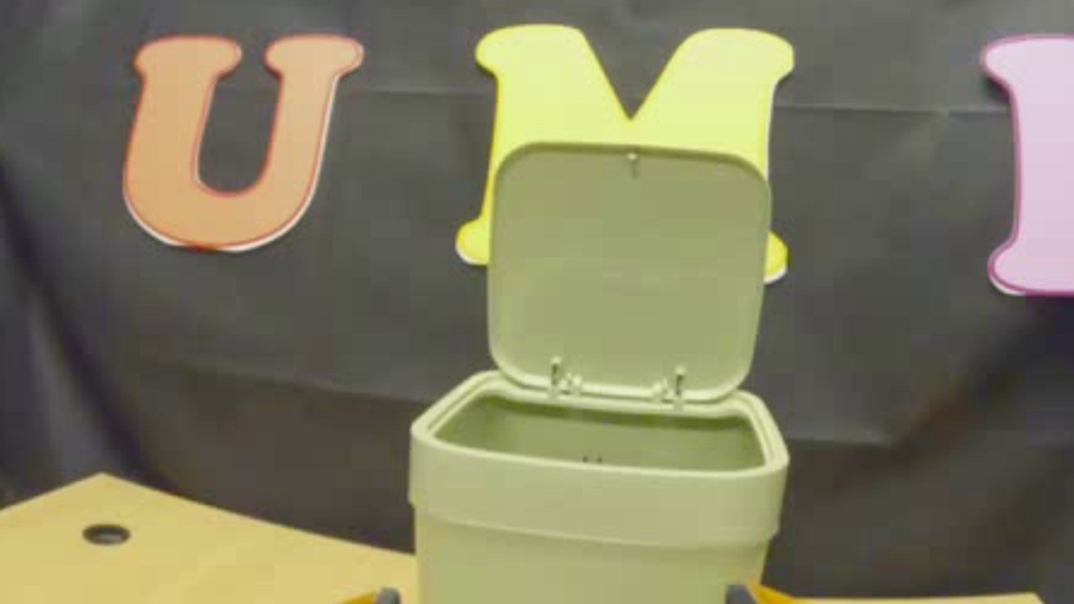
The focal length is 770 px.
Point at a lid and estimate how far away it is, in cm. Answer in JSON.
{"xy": [632, 222], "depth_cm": 52.4}
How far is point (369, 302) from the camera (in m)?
0.81
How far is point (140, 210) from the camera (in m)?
0.82
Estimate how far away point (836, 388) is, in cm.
71.7
